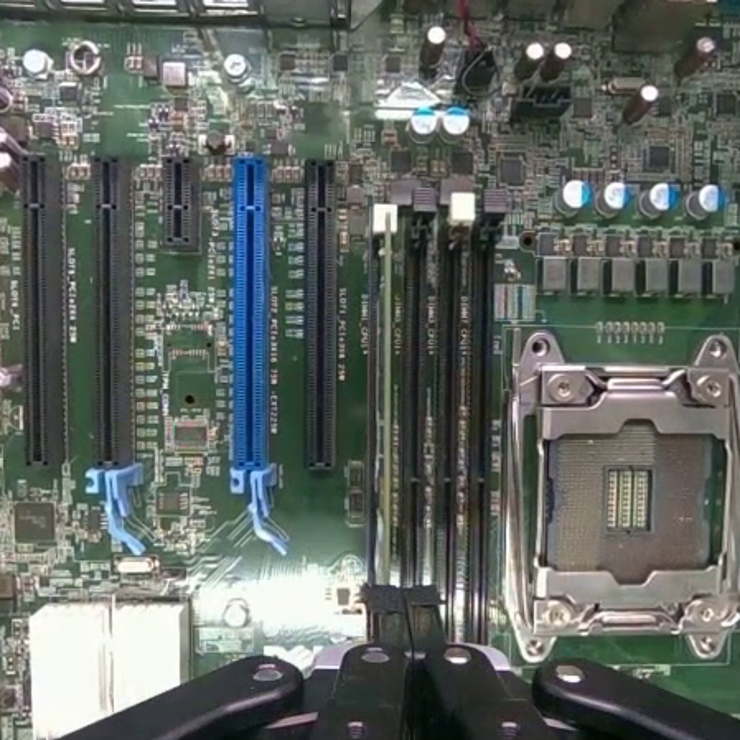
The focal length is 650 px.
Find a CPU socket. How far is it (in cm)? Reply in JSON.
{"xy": [628, 506], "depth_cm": 20.1}
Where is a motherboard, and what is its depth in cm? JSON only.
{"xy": [257, 322], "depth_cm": 19.2}
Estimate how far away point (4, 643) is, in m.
0.198
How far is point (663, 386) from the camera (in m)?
0.199
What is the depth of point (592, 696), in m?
0.097
